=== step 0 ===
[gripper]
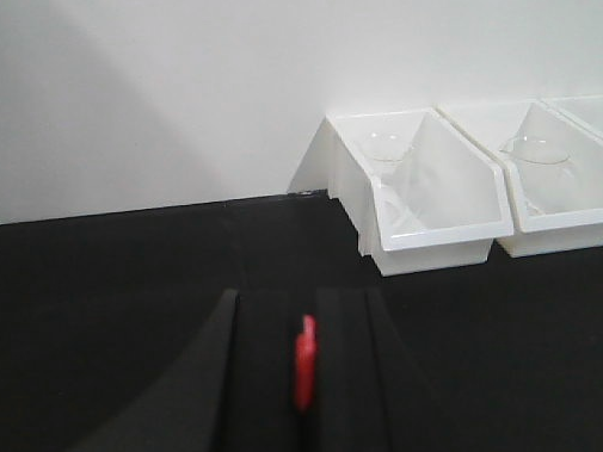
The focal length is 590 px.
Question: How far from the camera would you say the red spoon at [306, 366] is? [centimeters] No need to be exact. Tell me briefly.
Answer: Estimated at 9 centimetres.

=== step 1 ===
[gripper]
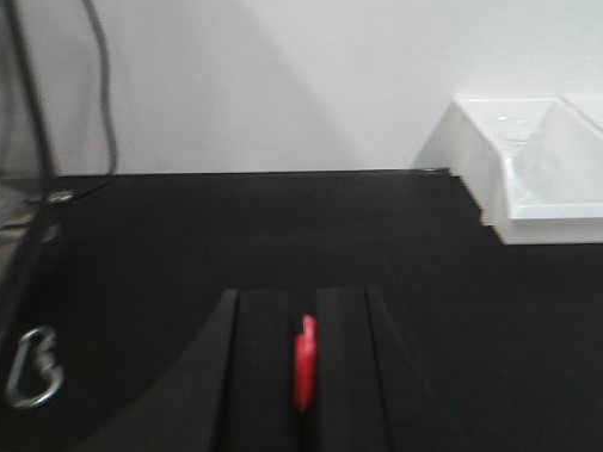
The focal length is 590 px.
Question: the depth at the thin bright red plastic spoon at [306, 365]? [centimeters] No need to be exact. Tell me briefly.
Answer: About 9 centimetres.

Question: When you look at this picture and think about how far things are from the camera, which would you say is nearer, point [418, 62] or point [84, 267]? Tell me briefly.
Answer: Pretty sure it's point [84, 267].

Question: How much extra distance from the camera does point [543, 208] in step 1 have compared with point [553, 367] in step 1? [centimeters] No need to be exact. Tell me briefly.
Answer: My estimate is 12 centimetres.

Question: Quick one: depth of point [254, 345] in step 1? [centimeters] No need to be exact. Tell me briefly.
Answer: 10 centimetres, roughly.

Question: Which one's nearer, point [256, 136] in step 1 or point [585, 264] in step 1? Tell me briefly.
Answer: Point [585, 264] in step 1 is the nearer one.

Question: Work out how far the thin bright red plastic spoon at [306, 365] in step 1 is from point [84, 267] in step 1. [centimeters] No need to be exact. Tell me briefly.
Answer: ~63 centimetres

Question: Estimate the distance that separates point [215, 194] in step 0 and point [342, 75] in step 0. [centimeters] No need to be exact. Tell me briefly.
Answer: Estimated: 23 centimetres.

